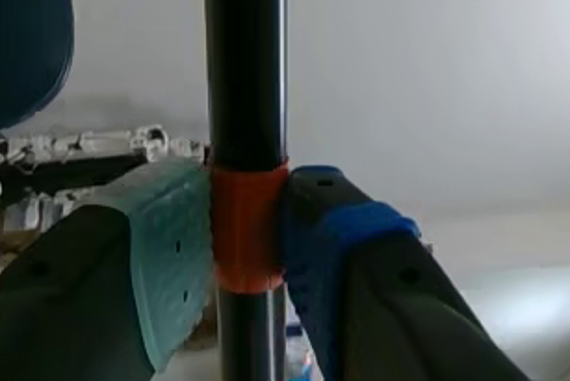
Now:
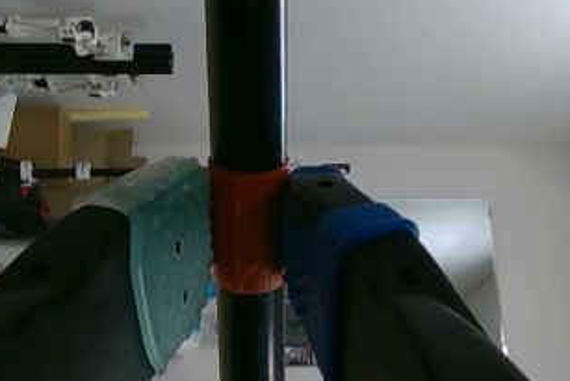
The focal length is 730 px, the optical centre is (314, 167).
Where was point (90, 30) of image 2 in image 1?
[159, 138]
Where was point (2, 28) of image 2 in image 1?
[77, 145]
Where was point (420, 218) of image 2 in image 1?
[512, 291]
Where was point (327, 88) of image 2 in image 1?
[400, 168]
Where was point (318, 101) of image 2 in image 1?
[393, 182]
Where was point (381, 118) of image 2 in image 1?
[459, 192]
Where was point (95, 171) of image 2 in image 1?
hidden
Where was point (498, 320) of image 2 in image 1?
out of view
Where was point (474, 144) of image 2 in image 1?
[560, 208]
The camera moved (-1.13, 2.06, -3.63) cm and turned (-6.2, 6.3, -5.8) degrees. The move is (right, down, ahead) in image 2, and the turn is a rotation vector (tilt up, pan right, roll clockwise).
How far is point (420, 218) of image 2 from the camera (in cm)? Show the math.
Match in image 1: (512, 291)
Lens distortion: small
Corrected for the turn = (512, 291) rotated by (6.2, -6.3, 5.8) degrees = (417, 224)
Disparity in y = 224 - 218 = 6 px, too small to triangulate
Depth ≈ 278.6 cm
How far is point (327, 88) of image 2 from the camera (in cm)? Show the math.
Match in image 1: (400, 168)
Lens distortion: small
Corrected for the turn = (400, 168) rotated by (6.2, -6.3, 5.8) degrees = (323, 94)
Disparity in y = 94 - 88 = 6 px, too small to triangulate
Depth ≈ 241.7 cm
